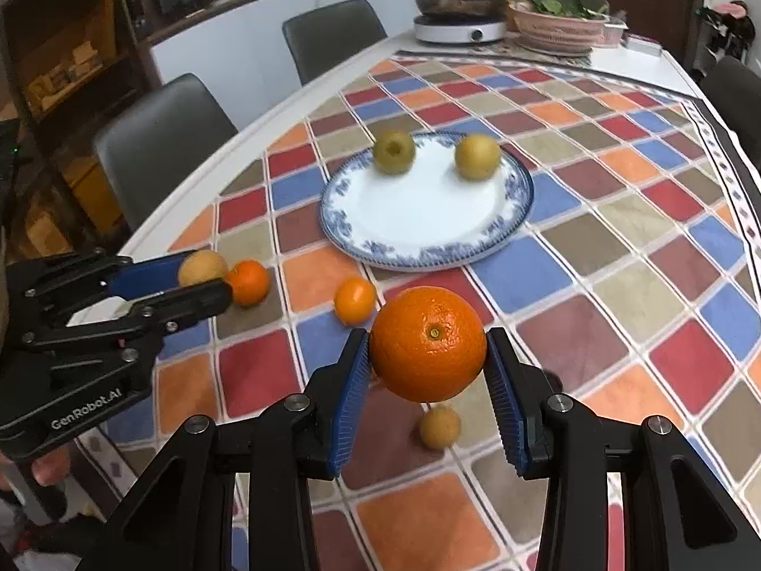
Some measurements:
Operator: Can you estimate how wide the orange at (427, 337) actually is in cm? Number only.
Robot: 3.8
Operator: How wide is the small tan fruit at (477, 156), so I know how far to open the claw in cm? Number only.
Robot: 4.7
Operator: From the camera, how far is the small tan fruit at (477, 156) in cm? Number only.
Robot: 34.2
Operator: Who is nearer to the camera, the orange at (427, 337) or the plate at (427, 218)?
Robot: orange
